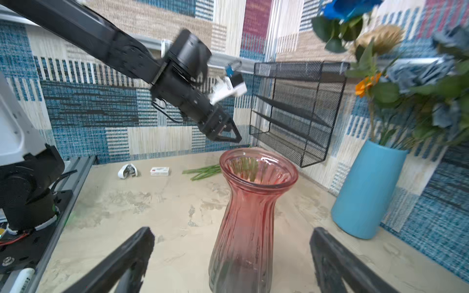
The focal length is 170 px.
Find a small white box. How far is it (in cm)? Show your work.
Position in the image: (158, 171)
Endpoints: (150, 171), (169, 171)
Span in pixels = 169 − 150 = 19 px
Real span ≈ 6.1 cm
Depth = focal length × real span ÷ span in pixels = 170 × 6.1 ÷ 19 = 54.6 cm
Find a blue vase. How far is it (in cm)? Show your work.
Position in the image: (365, 194)
Endpoints: (348, 233), (387, 147)
Span in pixels = √((387 − 348)² + (233 − 147)²) = 94 px
Real span ≈ 20.8 cm
Depth = focal length × real span ÷ span in pixels = 170 × 20.8 ÷ 94 = 37.6 cm
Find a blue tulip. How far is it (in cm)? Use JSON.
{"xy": [342, 9], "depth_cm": 23.2}
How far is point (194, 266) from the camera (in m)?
0.303
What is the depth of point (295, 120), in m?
0.714
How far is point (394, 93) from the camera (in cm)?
32.4
